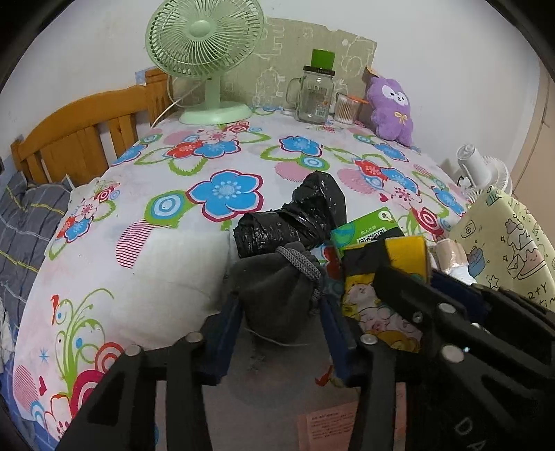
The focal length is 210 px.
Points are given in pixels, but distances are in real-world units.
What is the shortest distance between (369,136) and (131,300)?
0.554m

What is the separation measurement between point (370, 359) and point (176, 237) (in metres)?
0.145

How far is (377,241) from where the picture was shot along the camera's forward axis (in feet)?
0.361

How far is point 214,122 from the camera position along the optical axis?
37.8 centimetres

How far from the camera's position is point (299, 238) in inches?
6.25

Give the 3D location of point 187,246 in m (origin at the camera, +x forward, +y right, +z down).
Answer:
(0.140, -0.065, 0.003)

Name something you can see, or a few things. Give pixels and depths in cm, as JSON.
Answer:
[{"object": "grey drawstring pouch", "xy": [278, 295], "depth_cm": 11.7}, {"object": "black plastic bag", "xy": [295, 219], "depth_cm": 16.2}, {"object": "green tissue pack", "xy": [368, 232], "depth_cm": 14.8}, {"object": "flowered bench", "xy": [225, 156], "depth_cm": 27.8}]

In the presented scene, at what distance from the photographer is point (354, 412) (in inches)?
3.44

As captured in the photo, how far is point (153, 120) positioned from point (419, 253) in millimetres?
661

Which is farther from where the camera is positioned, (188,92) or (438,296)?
(188,92)

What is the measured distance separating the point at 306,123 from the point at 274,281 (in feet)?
1.441

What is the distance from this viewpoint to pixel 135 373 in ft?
0.170

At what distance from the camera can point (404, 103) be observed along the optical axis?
0.415 metres

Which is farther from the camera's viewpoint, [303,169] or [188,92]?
[188,92]

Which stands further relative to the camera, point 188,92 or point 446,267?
point 188,92

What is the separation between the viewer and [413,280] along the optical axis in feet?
0.265

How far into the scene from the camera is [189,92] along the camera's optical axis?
44.7cm

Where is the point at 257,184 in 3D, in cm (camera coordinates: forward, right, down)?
(23.7, -2.5, -6.7)
